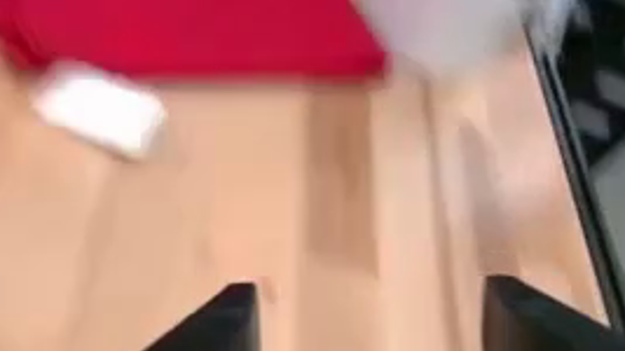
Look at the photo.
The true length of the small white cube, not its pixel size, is 58mm.
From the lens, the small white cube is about 349mm away.
